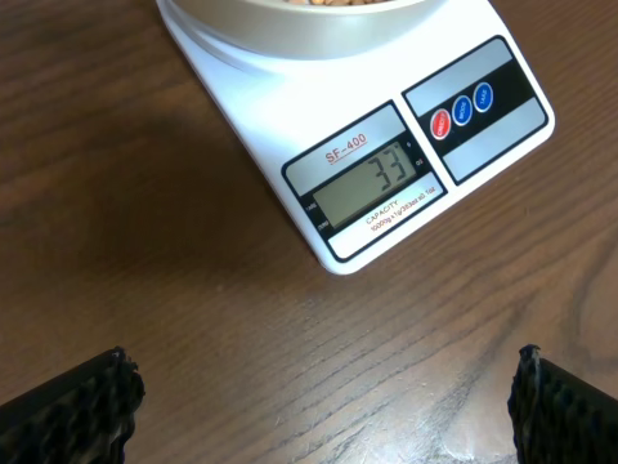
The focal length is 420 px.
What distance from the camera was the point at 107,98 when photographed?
0.215 metres

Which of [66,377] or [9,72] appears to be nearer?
[66,377]

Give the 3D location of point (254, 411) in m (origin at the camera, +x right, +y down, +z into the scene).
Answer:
(-0.026, 0.086, 0.202)

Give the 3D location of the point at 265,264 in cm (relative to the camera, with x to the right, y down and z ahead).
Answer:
(-2.1, 1.6, 21.1)

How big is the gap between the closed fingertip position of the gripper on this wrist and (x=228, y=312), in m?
0.120

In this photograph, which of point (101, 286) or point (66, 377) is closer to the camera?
point (66, 377)

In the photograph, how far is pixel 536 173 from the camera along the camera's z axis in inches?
9.24

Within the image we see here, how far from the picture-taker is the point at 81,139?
0.211m

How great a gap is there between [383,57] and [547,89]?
0.365 ft

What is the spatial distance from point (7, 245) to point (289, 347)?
0.141 meters

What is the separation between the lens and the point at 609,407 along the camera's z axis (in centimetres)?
6.9

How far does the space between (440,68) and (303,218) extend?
0.107 m

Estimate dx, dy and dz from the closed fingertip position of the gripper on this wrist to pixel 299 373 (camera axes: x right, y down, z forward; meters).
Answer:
(-0.008, 0.036, 0.111)

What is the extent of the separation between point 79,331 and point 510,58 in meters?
0.257

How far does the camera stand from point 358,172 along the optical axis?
0.668 ft

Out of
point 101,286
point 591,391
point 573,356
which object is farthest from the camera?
point 573,356

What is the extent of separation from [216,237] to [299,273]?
0.147ft

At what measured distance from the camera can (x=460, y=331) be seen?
0.218 m

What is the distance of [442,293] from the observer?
0.721ft

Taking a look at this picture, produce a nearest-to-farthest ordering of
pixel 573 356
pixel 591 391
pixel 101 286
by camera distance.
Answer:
pixel 591 391, pixel 101 286, pixel 573 356

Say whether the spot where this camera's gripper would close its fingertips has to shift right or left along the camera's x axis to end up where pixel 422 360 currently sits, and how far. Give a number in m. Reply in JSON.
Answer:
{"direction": "right", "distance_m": 0.056}

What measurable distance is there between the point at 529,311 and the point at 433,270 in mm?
60

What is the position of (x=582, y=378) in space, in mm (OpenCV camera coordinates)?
(151, 81, 222)

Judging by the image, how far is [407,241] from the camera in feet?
0.727

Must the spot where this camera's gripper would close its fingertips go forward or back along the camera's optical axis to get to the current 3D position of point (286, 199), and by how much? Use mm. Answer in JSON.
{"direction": "forward", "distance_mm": 101}

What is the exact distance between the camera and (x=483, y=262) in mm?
224

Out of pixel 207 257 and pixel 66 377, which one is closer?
pixel 66 377
